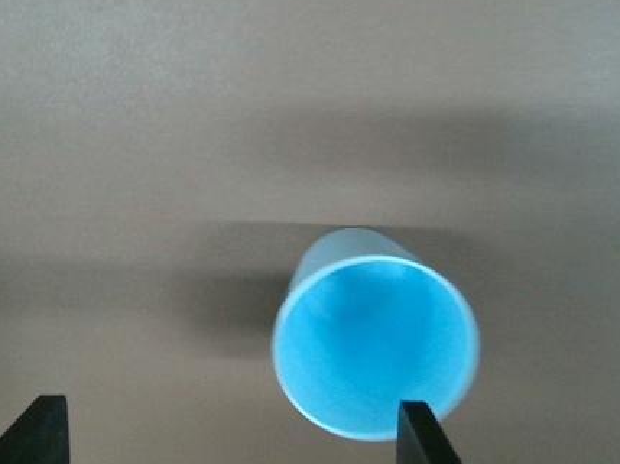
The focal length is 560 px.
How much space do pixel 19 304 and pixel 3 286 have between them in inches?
0.49

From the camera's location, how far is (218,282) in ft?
0.964

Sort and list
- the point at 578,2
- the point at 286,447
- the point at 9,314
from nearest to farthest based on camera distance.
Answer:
the point at 578,2 → the point at 9,314 → the point at 286,447

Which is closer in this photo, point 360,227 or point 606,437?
point 360,227

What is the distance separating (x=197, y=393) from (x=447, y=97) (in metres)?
0.205

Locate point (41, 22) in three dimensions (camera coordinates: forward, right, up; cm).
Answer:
(25.5, -12.8, 10.0)

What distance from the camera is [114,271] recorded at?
290mm

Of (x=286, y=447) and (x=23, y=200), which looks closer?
(x=23, y=200)

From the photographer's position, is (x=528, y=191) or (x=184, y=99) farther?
(x=528, y=191)

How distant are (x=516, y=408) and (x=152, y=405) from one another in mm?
203

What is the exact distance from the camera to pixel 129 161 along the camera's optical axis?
275mm

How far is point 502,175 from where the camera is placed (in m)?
0.285

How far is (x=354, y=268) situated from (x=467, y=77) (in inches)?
4.26

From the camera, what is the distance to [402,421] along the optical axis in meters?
0.148

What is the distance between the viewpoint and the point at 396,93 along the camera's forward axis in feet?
0.893

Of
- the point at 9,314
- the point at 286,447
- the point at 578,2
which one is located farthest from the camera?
the point at 286,447

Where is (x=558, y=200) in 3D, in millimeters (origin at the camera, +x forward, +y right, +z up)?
(290, 124, 16)

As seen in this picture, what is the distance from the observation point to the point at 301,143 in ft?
0.907

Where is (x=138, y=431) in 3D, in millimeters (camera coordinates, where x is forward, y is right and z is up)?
(316, -99, -114)

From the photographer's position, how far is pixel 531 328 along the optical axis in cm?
30.8

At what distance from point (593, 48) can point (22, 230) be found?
0.973 feet

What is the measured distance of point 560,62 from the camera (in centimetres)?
27.2

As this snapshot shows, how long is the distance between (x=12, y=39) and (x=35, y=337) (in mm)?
157
